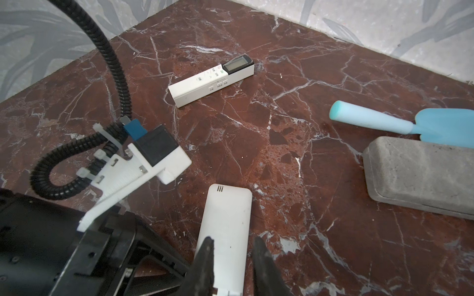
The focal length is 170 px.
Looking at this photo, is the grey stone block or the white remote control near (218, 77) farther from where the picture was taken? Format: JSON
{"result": "white remote control"}
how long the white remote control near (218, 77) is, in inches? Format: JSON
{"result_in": 5.9}
